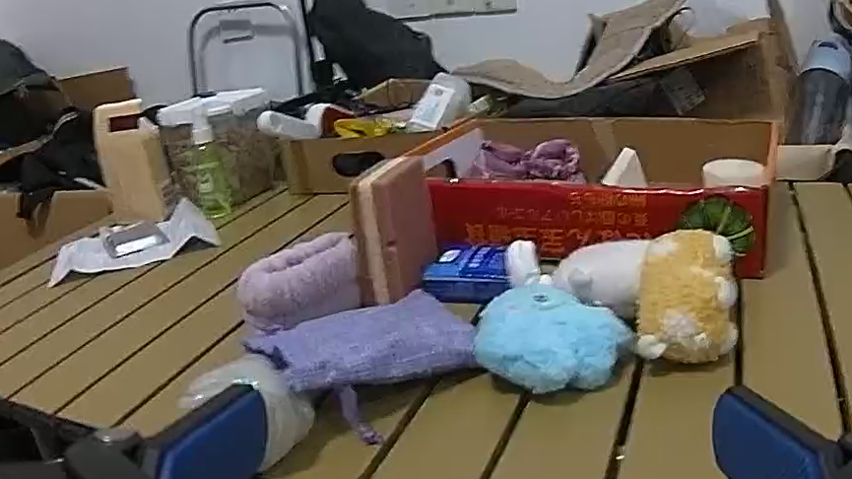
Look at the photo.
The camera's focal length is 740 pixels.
**Question:** Where is the plush toy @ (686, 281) relative to the blue plush in the image, left or right?
**Answer:** Right.

**Question:** Would the plush toy turn out narrow enough for fingers spreading to 0.02 metres? (Y/N)
**Answer:** N.

**Question:** Is the blue plush less wide than 0.037 metres? (Y/N)
**Answer:** N.

